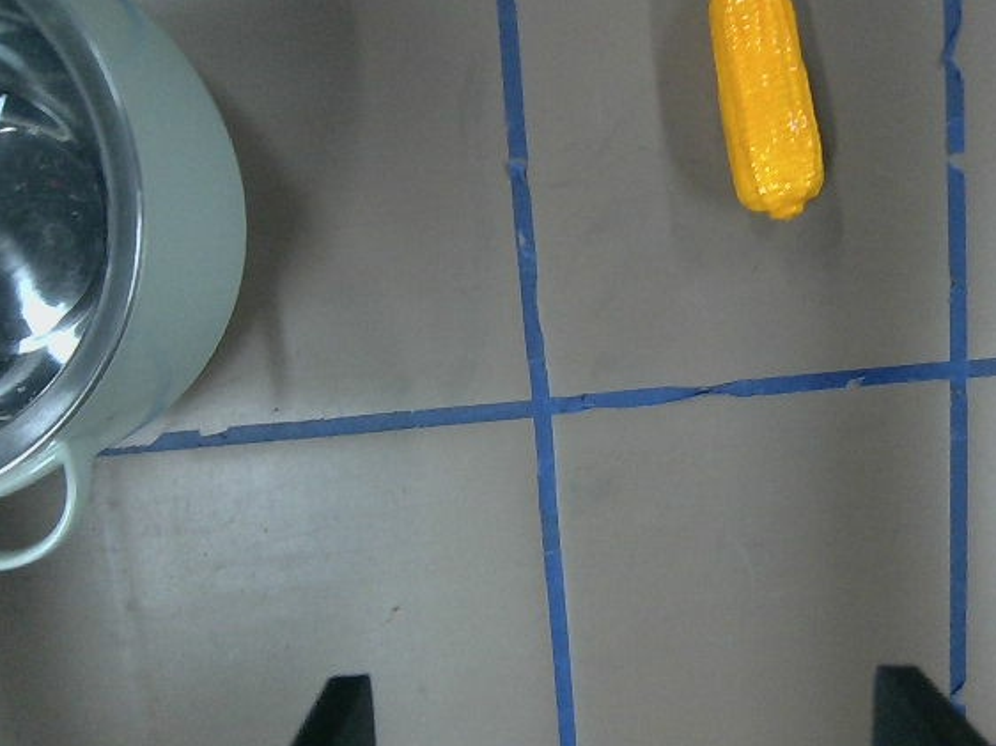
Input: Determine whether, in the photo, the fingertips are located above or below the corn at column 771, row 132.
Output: below
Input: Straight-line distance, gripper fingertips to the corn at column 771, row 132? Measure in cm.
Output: 32.1
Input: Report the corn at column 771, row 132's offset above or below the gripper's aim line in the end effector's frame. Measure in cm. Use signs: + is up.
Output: 16.4
